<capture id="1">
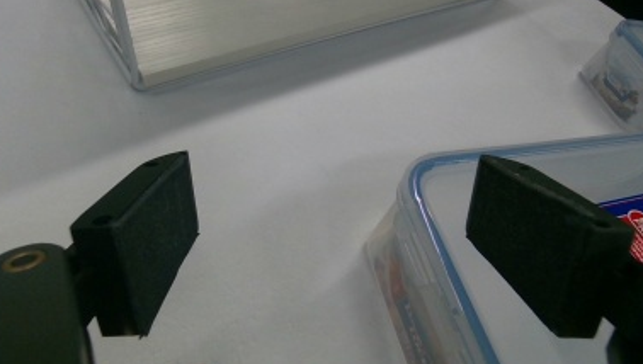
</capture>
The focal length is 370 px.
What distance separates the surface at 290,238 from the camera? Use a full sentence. The distance between the lens and the surface at 290,238 is 19.6 cm.
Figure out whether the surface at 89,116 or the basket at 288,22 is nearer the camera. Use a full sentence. Between the basket at 288,22 and the surface at 89,116, the one more in the foreground is the surface at 89,116.
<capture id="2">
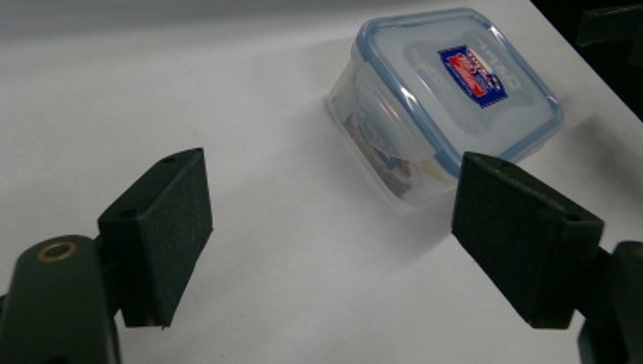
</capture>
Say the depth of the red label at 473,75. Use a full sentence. Looking through the camera, the red label at 473,75 is about 19.3 cm away.
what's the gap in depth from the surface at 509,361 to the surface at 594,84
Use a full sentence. The surface at 594,84 is more remote from the camera than the surface at 509,361 by 23.6 cm.
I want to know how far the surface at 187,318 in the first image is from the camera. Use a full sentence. The surface at 187,318 in the first image is at a depth of 16.2 cm.
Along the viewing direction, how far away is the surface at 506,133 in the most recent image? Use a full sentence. In camera coordinates, the surface at 506,133 in the most recent image has a depth of 18.3 cm.
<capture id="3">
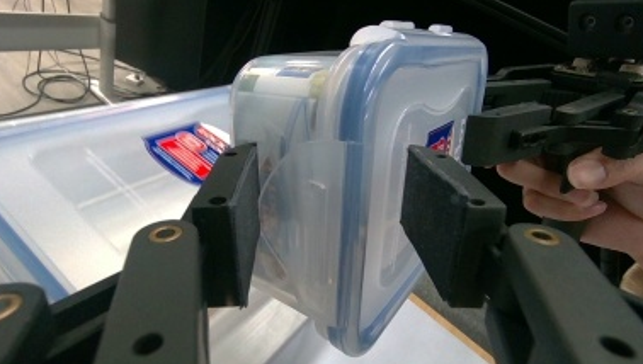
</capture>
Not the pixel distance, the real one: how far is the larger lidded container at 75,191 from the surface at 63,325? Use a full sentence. The direct distance between the larger lidded container at 75,191 and the surface at 63,325 works out to 11.4 cm.
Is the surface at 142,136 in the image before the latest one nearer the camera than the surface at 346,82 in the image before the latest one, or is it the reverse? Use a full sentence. The nearer to the camera, of the surface at 142,136 in the image before the latest one and the surface at 346,82 in the image before the latest one, is the surface at 142,136 in the image before the latest one.
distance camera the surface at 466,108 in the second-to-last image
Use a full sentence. The surface at 466,108 in the second-to-last image appears at a camera distance of 17.7 cm.
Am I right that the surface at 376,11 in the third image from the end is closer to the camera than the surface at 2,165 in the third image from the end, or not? No.
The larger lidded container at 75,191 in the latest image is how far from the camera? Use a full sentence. The distance between the lens and the larger lidded container at 75,191 in the latest image is 15.7 cm.
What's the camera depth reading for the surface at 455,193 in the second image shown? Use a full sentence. The picture puts the surface at 455,193 in the second image shown at a depth of 22.6 cm.
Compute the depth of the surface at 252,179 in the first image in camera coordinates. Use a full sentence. Seen from the camera, the surface at 252,179 in the first image lies at a depth of 21.1 cm.
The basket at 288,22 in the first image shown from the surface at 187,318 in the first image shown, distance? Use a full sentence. A straight line from the basket at 288,22 in the first image shown to the surface at 187,318 in the first image shown would be 21.7 cm long.
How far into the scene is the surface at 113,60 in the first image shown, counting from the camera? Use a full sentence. The surface at 113,60 in the first image shown lies at roughly 23.5 cm from the camera.
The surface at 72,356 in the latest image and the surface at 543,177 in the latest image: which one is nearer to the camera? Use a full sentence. Between the surface at 543,177 in the latest image and the surface at 72,356 in the latest image, the nearer to the camera turns out to be the surface at 72,356 in the latest image.
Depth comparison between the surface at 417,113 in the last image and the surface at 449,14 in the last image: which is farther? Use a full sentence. Between the surface at 417,113 in the last image and the surface at 449,14 in the last image, the object deeper in the scene is the surface at 449,14 in the last image.
